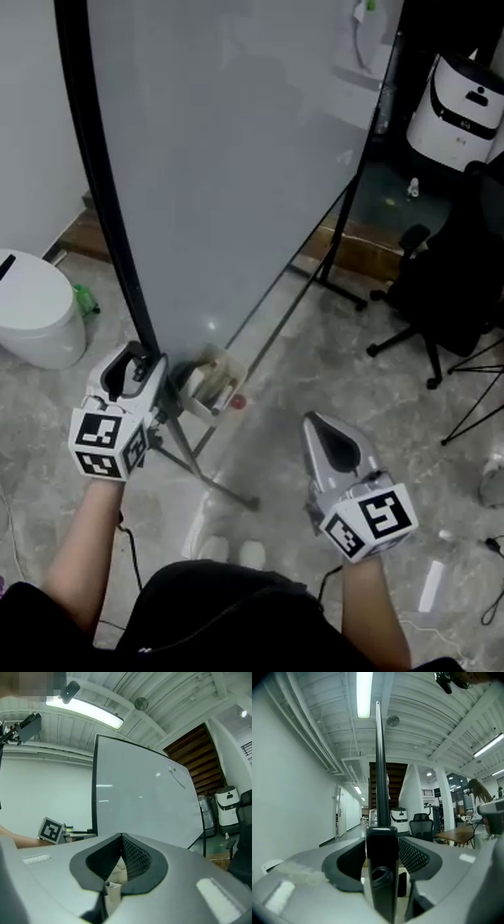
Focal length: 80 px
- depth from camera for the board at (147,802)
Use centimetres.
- About 45.2cm.
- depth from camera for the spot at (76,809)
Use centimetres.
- About 162.6cm.
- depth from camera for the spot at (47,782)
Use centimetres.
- About 138.0cm.
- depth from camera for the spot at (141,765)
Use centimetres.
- About 52.3cm.
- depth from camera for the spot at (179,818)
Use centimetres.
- About 55.9cm.
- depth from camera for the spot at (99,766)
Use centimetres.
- About 37.4cm.
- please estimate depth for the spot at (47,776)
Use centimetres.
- About 138.5cm.
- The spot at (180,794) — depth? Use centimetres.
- About 66.4cm.
